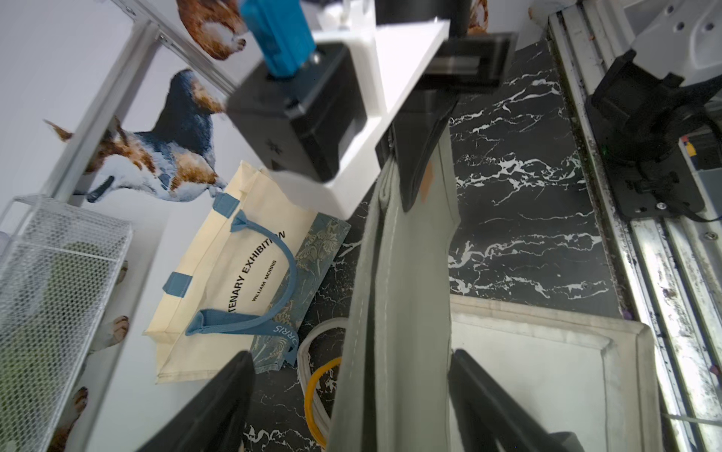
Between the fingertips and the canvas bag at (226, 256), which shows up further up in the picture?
In the picture, the canvas bag at (226, 256) appears further up.
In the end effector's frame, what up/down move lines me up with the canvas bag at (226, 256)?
The up/down move of the end effector in its own frame that lines it up with the canvas bag at (226, 256) is 145 mm down.
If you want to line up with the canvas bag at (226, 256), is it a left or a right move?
In this image, the canvas bag at (226, 256) sits on the gripper's left.
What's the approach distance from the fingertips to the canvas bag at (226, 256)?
In the pointing direction, the distance still to close between the jaws and the canvas bag at (226, 256) is 278 mm.
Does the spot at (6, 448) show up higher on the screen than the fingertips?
No.
